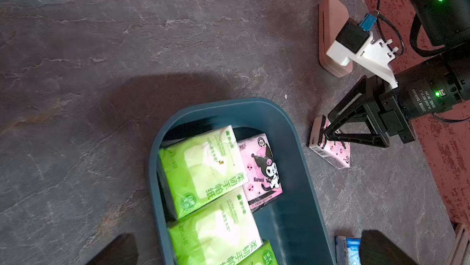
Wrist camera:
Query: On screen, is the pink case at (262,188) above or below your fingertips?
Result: The pink case at (262,188) appears above the fingertips in the image.
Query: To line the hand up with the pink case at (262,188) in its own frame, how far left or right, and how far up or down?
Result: To center the pink case at (262,188) on the tool axis, the gripper moves 1.5 cm right and 10.3 cm down.
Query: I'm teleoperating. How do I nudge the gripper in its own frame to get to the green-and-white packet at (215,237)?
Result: The gripper should go 2.7 cm left, 8.4 cm down and 6.4 cm forward.
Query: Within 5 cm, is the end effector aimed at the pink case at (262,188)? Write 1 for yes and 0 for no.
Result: 0
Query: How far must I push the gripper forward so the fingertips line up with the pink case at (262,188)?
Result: Around 13.6 cm to go.
